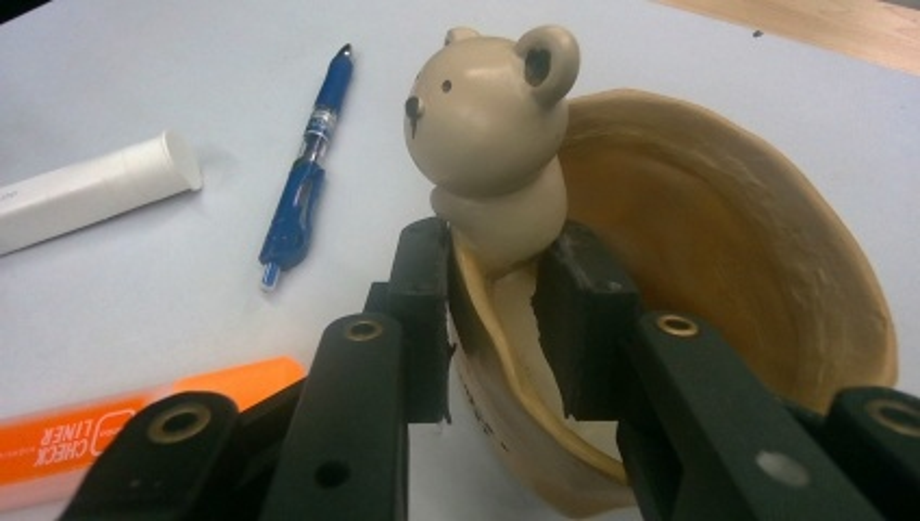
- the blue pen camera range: 0.174 metres
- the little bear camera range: 0.063 metres
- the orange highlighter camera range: 0.132 metres
